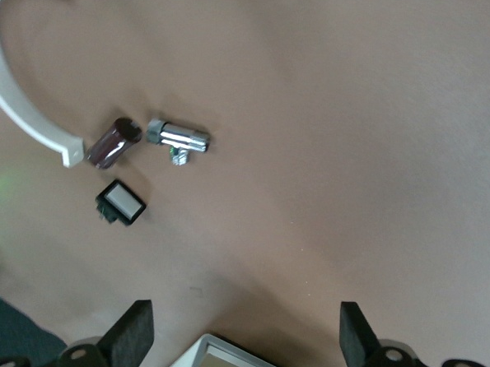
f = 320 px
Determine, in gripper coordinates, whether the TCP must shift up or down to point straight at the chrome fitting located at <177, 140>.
up
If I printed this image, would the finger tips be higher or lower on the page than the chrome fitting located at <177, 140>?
lower
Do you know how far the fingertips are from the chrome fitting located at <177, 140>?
0.198 m
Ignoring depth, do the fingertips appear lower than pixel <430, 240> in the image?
yes
